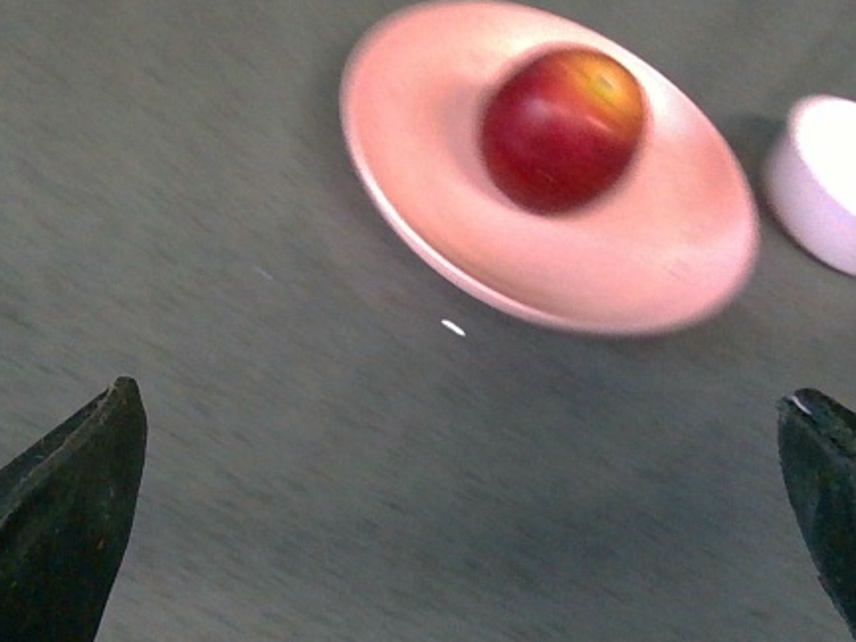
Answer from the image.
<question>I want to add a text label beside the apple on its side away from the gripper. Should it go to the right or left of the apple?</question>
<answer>right</answer>
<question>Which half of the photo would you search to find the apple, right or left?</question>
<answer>right</answer>
